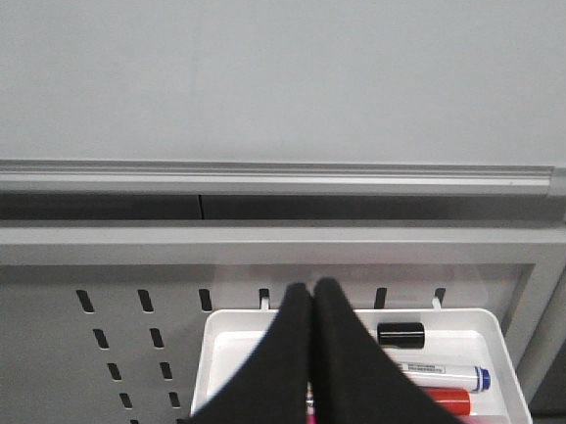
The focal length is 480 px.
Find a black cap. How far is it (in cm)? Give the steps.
Position in the image: (400, 335)
Edges: (400, 322), (400, 348)
Size in pixels = 348 - 322 = 26 px
Actual size ~ 1.8 cm
Depth = focal length * actual size / size in pixels = 480 * 1.8 / 26 = 33.2 cm
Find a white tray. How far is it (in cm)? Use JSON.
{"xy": [219, 353], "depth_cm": 33.4}
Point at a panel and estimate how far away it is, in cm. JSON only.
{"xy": [118, 344], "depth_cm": 36.3}
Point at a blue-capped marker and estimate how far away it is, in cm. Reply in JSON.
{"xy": [446, 374], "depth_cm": 31.2}
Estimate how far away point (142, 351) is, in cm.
37.0
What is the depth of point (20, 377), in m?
0.377
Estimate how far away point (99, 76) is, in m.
0.234
